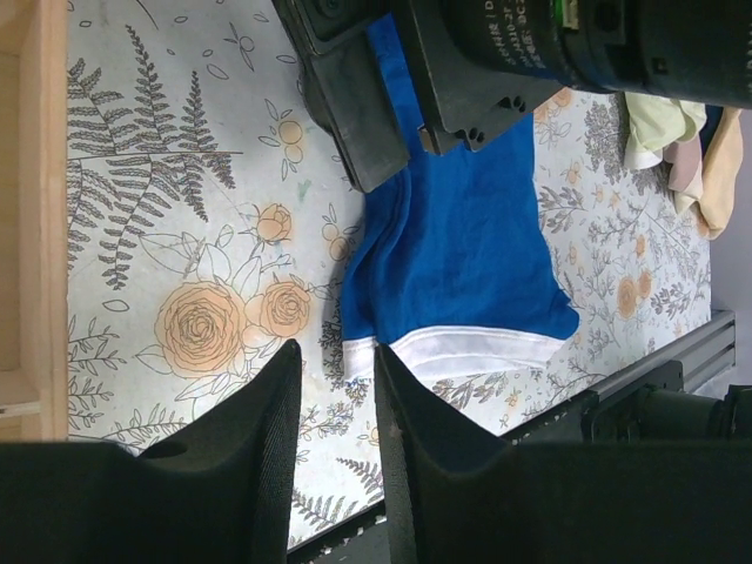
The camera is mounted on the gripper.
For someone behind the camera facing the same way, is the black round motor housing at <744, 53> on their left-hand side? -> No.
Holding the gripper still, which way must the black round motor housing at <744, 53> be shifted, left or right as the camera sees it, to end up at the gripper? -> Left.
